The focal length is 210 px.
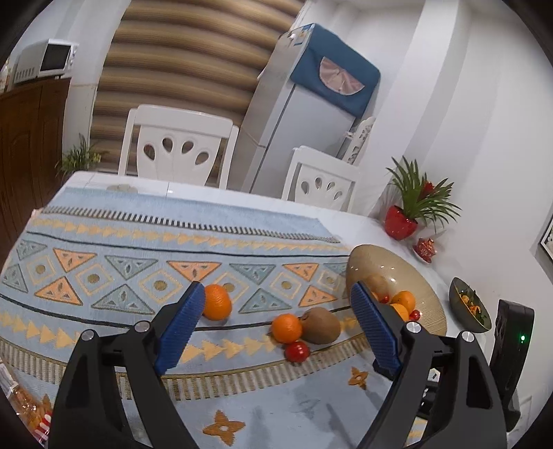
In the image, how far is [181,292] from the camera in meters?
0.26

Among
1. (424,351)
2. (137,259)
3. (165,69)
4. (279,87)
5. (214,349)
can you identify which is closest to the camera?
(424,351)

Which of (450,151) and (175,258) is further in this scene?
(450,151)

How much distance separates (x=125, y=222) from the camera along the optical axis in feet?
0.97

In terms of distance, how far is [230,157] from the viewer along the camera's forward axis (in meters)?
0.67

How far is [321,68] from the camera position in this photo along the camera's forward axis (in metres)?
0.89

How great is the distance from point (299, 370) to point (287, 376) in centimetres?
2.1

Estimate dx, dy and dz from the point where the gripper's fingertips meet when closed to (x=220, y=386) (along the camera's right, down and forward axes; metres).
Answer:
(-0.061, 0.137, 0.047)

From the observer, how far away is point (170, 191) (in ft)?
1.50

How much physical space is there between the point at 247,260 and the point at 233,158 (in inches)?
51.92

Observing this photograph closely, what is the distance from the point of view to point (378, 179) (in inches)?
33.86

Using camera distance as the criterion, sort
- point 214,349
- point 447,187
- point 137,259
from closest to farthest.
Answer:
point 214,349
point 137,259
point 447,187

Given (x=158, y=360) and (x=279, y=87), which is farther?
(x=279, y=87)

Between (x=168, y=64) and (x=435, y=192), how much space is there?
72.00 inches

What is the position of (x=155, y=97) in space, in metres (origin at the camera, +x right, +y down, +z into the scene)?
(-0.916, -0.972, 1.189)

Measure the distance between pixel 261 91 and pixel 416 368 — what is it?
151.6 centimetres

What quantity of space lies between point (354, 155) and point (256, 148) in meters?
0.53

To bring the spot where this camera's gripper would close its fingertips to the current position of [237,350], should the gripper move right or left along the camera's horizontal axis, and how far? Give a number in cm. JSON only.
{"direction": "left", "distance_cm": 4.8}

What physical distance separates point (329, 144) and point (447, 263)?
0.95 meters

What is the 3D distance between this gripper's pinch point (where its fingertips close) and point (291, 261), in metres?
0.27

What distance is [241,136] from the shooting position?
55.97 inches

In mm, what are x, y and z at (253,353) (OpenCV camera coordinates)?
(-30, 154, 229)

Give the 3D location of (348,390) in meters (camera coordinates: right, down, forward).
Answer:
(0.098, 0.224, 0.218)

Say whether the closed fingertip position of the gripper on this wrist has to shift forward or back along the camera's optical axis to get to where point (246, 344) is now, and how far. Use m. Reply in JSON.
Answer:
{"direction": "forward", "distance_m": 0.106}

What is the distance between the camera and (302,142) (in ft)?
3.86

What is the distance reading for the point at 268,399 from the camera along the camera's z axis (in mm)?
183

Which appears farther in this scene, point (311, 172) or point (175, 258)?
point (311, 172)
